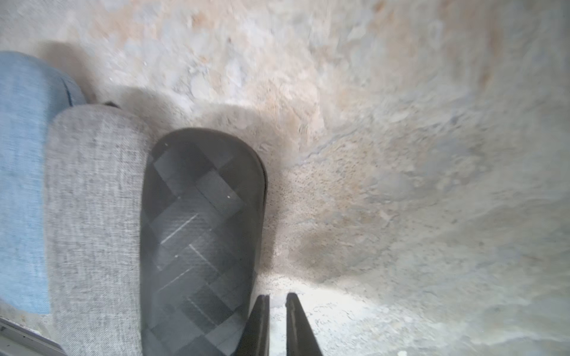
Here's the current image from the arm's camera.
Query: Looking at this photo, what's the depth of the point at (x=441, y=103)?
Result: Roughly 0.093 meters from the viewpoint.
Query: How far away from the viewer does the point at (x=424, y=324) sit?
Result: Approximately 0.110 meters.
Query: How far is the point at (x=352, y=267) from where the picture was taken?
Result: Its depth is about 0.115 meters.
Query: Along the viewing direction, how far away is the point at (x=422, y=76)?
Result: The camera is 0.093 meters from the point at (x=422, y=76).
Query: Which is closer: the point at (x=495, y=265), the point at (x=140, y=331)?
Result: Closer: the point at (x=495, y=265)
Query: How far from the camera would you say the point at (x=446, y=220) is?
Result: 0.100 meters, roughly.
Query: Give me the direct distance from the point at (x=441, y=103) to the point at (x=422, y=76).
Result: Roughly 0.015 meters in a straight line.
